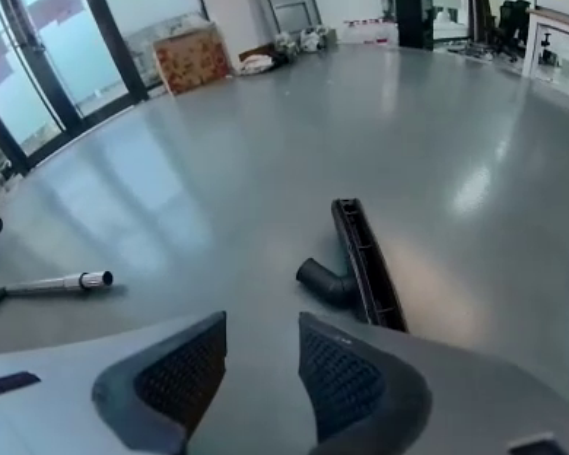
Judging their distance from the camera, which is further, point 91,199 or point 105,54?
point 105,54

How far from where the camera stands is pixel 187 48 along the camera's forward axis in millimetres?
1370

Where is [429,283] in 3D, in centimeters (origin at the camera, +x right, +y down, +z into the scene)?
(21.1, 8.4, 29.3)

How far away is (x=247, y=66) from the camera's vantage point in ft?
4.618

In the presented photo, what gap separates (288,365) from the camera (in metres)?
0.259

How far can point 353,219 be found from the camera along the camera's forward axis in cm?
32.4

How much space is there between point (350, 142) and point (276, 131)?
0.821ft

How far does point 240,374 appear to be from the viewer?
10.16 inches

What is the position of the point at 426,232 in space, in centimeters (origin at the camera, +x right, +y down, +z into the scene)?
(24.2, 1.2, 34.7)

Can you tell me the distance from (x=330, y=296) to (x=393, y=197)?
0.804ft

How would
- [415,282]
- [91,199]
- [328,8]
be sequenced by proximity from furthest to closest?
[328,8] → [91,199] → [415,282]

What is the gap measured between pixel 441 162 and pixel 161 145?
0.991 metres

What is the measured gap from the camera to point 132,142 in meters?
0.950

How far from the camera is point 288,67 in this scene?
4.512ft

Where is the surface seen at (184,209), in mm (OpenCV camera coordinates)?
(-241, -42, 497)

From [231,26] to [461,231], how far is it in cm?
240.2

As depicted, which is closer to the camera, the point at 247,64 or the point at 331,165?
the point at 331,165

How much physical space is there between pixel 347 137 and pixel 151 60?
2.241m

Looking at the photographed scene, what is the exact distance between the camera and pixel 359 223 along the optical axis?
0.318 meters

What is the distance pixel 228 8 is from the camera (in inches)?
56.64

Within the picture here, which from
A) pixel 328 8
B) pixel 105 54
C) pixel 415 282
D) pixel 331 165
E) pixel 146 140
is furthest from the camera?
pixel 328 8

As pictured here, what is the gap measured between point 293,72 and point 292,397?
1.579m

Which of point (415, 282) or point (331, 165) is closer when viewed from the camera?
point (415, 282)
